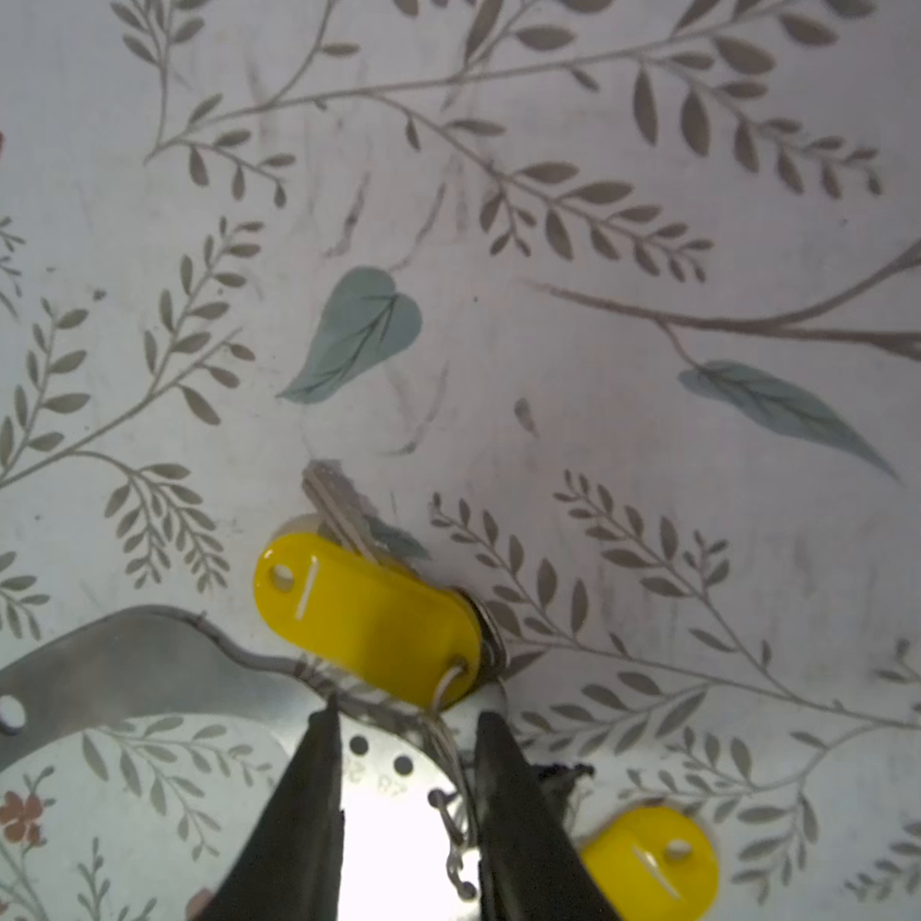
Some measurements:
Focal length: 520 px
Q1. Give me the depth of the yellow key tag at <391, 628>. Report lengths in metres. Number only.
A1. 0.103

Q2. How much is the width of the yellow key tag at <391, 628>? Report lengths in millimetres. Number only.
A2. 22

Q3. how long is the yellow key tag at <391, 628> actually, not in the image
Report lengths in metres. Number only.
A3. 0.049

